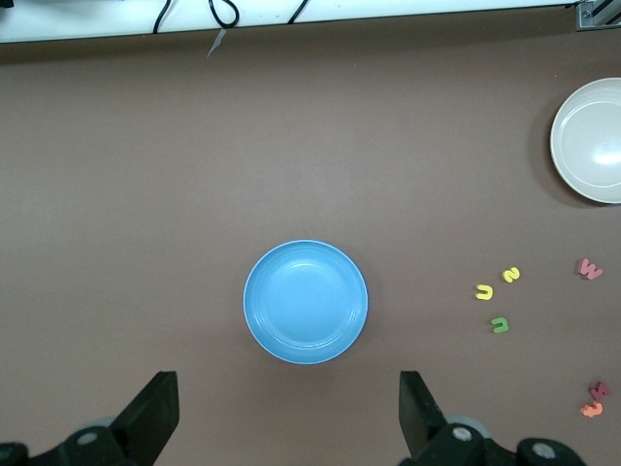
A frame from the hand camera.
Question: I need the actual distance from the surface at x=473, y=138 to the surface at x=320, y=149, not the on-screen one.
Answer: about 9.8 inches

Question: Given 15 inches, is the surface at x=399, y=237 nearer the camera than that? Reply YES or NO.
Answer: NO

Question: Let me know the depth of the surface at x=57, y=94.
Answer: about 24.9 inches

